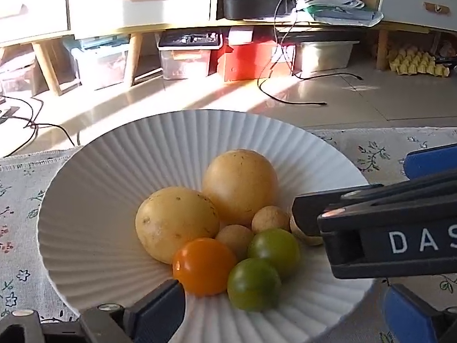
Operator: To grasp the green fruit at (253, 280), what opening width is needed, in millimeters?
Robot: 26 mm
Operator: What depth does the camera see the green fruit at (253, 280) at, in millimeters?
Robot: 190 mm
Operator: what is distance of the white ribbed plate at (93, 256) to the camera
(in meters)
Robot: 0.205 m
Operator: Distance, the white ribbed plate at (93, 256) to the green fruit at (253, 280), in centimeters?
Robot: 9.4 cm
